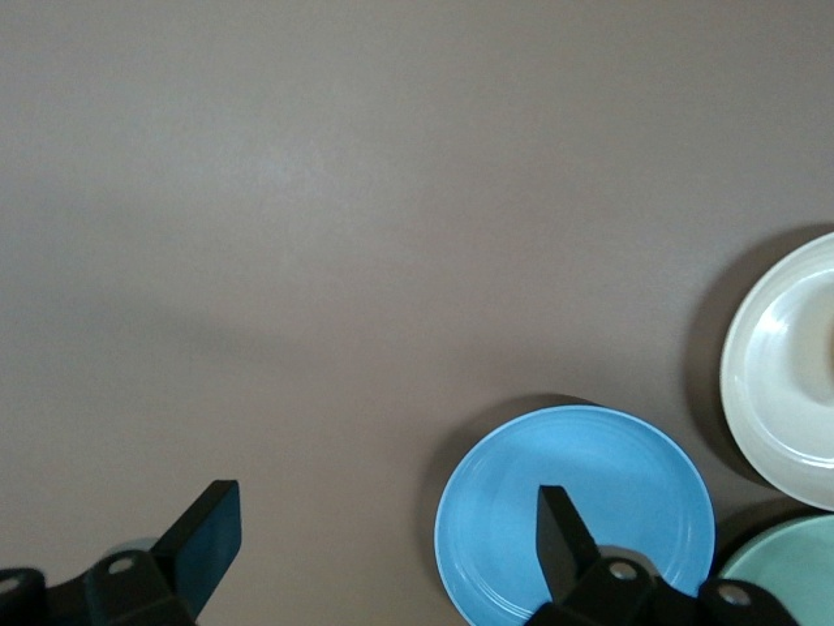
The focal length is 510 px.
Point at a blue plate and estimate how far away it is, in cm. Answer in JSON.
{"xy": [639, 492], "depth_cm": 36.9}
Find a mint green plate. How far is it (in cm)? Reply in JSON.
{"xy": [789, 560], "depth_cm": 36.9}
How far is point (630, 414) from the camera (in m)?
0.372
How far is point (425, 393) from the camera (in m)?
0.378
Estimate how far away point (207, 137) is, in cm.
36.5
